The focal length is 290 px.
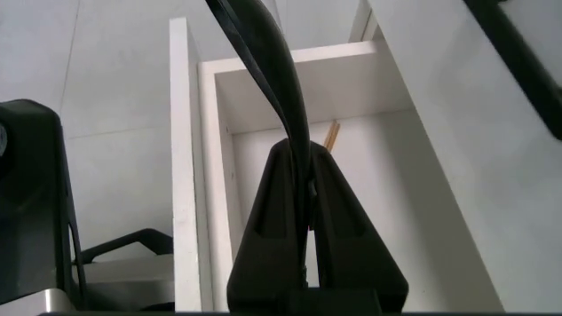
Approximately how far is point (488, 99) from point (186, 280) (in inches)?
8.29

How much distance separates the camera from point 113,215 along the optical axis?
703 mm

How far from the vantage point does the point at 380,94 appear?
355 mm

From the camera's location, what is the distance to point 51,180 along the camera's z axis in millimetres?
280

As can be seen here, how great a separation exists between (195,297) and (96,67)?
948 mm

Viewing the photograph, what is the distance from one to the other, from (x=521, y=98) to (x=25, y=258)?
370 mm

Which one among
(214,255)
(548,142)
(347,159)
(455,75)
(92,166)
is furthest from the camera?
(92,166)

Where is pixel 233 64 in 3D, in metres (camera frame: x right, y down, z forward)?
(-0.050, -0.096, 0.296)

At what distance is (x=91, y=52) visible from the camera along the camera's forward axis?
917 mm

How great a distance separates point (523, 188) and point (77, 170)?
0.904 metres

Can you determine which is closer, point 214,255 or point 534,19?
point 534,19

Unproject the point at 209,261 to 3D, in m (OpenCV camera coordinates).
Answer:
(-0.056, 0.081, 0.225)

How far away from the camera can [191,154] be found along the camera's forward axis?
0.736ft

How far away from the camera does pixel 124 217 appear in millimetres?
699

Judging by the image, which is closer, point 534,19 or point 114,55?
point 534,19

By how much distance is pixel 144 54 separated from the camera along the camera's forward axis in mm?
888

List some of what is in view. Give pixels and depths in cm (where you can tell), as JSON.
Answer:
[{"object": "wooden chopstick", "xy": [332, 134], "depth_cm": 38.4}, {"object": "black handle", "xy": [273, 70]}]

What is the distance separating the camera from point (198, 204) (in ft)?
0.726
